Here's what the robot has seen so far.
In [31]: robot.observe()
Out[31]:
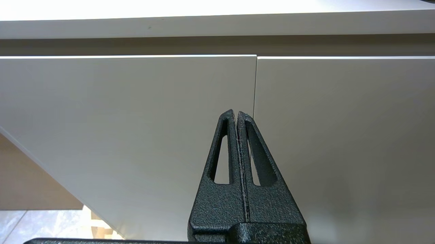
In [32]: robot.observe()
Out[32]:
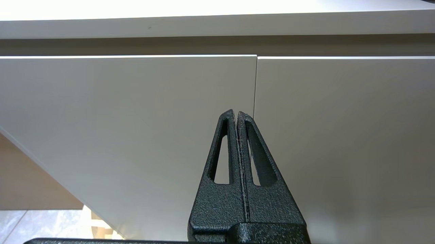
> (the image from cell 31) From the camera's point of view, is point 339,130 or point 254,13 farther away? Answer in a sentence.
Point 339,130 lies farther out.
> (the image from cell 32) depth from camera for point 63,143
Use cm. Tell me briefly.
44.1 centimetres, roughly.
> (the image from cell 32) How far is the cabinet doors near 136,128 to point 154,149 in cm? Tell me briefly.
Around 5.9 centimetres.
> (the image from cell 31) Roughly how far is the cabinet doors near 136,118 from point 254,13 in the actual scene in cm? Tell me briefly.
Best guess: 24.4 centimetres.
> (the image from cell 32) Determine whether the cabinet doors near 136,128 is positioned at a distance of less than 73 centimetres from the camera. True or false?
true
